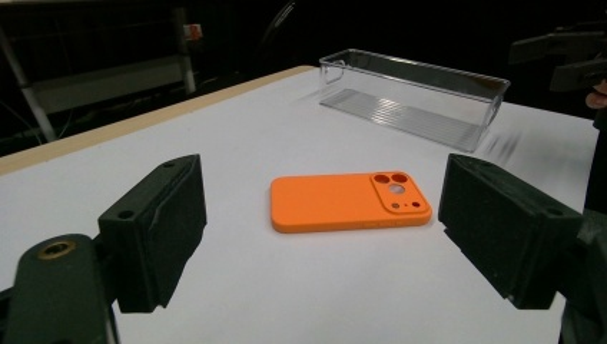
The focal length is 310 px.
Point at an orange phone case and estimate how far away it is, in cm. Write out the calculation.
Location: (357, 201)
Endpoints: (270, 205), (425, 197)
Apparent span = √((425 - 270)² + (205 - 197)²) = 155 px
Real span ≈ 15.1 cm
Distance from the camera = focal length × real span / apparent span = 310 × 15.1 / 155 = 30.2 cm
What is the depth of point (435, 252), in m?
0.268
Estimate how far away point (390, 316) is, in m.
0.220
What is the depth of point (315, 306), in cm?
22.5
